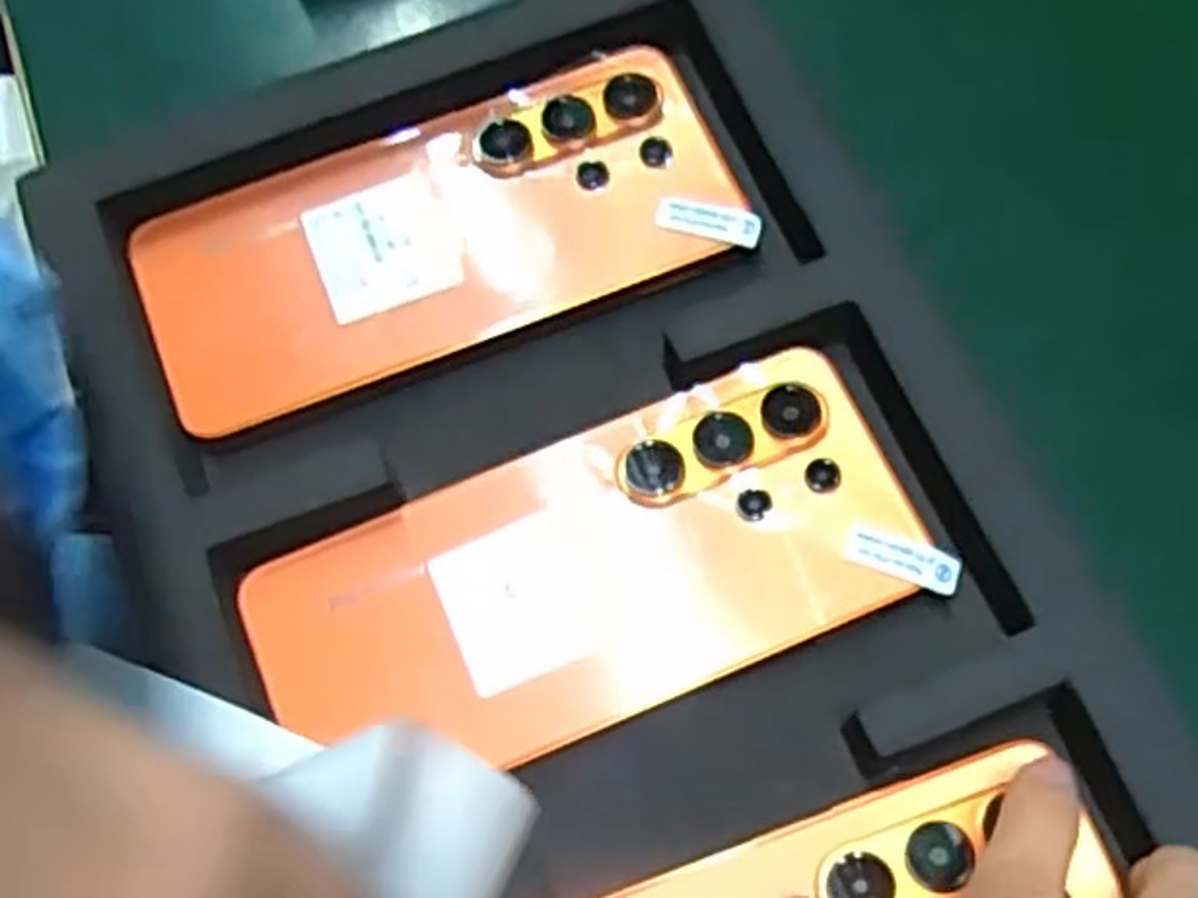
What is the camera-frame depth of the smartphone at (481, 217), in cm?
33.5
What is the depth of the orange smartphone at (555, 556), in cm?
30.1
